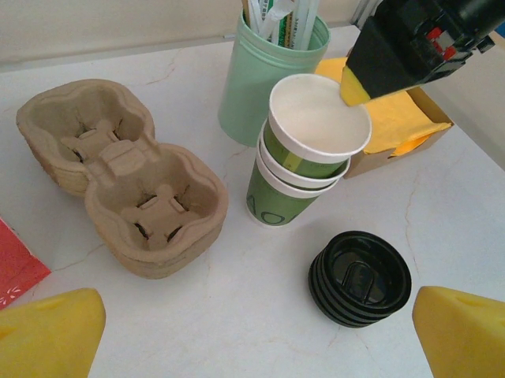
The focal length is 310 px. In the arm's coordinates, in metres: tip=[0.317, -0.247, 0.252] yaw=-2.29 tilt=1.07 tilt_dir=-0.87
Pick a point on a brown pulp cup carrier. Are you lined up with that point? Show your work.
Brown pulp cup carrier: at (156, 202)
Spot straight below the gripper: (192, 369)
Offset right in the picture: about -0.054 m
Offset up in the picture: about 0.138 m
Picture right, in the arm's axes = (cos(yaw), sin(yaw)) = (cos(-2.29), sin(-2.29)) = (-0.659, -0.752)
Picture up, in the arm's axes = (-sin(yaw), cos(yaw)) = (0.752, -0.659)
Move = offset right * picture right + offset up * picture up = -0.054 * (-0.659, -0.752) + 0.138 * (0.752, -0.659) = (0.139, -0.050) m
Target = tip + move = (0.317, -0.247) + (0.139, -0.050) = (0.456, -0.297) m
Length of the move = sqrt(0.139^2 + (-0.050)^2) = 0.148 m
Lined up (within 0.02 m)? 0.148 >= 0.02, so no
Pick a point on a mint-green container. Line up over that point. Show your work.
Mint-green container: at (260, 63)
Spot straight below the gripper: (192, 369)
Offset right in the picture: about 0.032 m
Offset up in the picture: about 0.275 m
Picture right, in the arm's axes = (cos(yaw), sin(yaw)) = (cos(-2.29), sin(-2.29)) = (-0.659, -0.752)
Picture up, in the arm's axes = (-sin(yaw), cos(yaw)) = (0.752, -0.659)
Move = offset right * picture right + offset up * picture up = 0.032 * (-0.659, -0.752) + 0.275 * (0.752, -0.659) = (0.186, -0.205) m
Target = tip + move = (0.317, -0.247) + (0.186, -0.205) = (0.503, -0.452) m
Length of the move = sqrt(0.186^2 + (-0.205)^2) = 0.277 m
Lined up to begin with (within 0.02 m)? 0.277 >= 0.02, so no
